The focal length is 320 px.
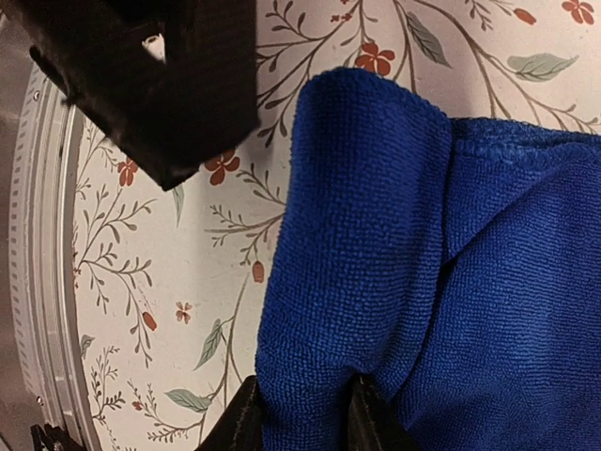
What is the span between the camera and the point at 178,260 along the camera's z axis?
0.447ft

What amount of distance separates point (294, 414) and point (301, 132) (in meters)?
0.07

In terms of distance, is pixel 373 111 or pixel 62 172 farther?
pixel 62 172

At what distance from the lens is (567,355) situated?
72 mm

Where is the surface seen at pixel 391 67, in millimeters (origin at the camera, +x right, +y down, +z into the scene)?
(33, -57, 105)

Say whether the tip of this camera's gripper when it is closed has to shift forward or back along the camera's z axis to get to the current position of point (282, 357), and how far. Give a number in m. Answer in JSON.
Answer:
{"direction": "back", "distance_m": 0.022}

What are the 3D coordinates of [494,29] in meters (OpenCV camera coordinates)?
(0.073, -0.073, 0.091)

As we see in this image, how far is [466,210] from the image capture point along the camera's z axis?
0.08 meters

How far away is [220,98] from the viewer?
0.142 feet

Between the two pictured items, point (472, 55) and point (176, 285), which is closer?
point (472, 55)

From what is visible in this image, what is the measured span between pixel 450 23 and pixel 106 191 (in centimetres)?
18.7

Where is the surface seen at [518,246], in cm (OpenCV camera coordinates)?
(6.3, 0.7, 7.9)

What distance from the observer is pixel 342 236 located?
0.07 metres

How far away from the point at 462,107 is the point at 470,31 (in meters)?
0.03

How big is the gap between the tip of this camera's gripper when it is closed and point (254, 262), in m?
0.05

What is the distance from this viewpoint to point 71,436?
18.3cm

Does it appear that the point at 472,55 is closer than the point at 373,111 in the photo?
No

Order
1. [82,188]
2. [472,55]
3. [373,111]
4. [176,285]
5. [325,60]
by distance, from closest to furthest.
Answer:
[373,111], [472,55], [325,60], [176,285], [82,188]

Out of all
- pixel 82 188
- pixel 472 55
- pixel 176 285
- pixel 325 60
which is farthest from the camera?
pixel 82 188

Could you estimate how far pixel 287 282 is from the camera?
73 millimetres

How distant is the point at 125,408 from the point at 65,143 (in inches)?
7.18

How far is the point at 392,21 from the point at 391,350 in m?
0.12

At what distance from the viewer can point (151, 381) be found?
144 mm

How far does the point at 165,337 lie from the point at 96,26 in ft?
0.46

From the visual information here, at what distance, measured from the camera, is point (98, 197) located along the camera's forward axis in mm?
161

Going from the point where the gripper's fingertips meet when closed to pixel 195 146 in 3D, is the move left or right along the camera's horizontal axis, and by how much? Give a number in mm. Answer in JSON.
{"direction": "left", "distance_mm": 16}

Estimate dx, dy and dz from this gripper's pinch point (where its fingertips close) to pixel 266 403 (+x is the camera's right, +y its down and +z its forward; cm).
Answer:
(-1.1, -0.4, -1.8)
